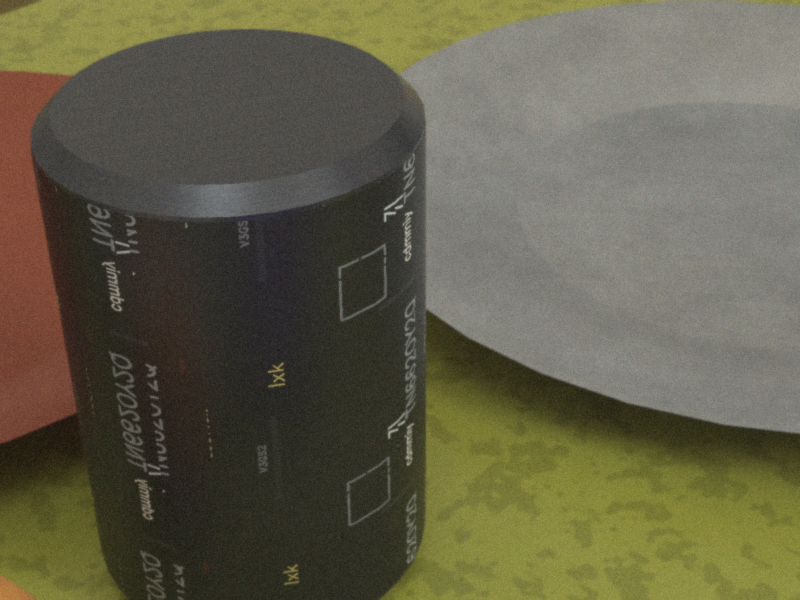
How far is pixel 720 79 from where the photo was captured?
1.655ft

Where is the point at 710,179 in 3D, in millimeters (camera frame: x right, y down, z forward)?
(100, -39, 450)

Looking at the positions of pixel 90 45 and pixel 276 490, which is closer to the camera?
pixel 276 490

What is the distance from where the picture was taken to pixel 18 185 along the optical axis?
450mm

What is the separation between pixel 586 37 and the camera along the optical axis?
1.692 ft

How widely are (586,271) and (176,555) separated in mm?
171

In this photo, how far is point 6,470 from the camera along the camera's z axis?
0.341m

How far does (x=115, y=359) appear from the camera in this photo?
0.841ft

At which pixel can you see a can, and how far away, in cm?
(243, 311), 24.3 cm

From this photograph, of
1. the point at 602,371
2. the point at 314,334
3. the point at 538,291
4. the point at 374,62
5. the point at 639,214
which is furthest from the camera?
the point at 639,214

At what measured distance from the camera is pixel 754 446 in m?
0.346

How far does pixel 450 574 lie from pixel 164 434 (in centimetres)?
8.2

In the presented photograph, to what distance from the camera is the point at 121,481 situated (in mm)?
276

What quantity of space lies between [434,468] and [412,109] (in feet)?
0.365

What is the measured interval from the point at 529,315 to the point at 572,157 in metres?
0.108

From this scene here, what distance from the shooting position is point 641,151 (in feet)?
1.531

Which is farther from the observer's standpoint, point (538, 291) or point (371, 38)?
point (371, 38)

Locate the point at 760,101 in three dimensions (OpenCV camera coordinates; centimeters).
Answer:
(12.8, -7.1, 49.6)
